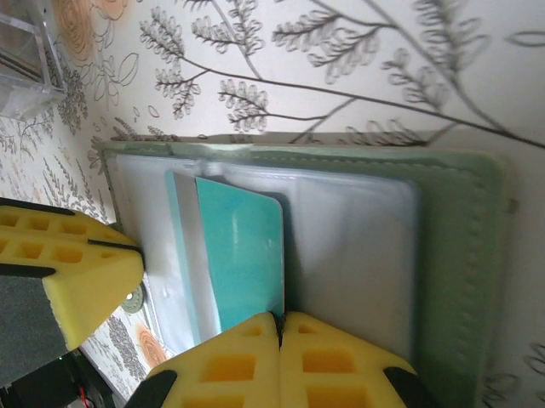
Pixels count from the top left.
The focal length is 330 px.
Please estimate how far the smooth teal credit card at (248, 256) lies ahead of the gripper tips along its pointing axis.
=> 1.1 centimeters
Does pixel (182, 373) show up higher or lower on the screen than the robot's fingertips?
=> lower
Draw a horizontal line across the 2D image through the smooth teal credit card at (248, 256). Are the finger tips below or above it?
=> below
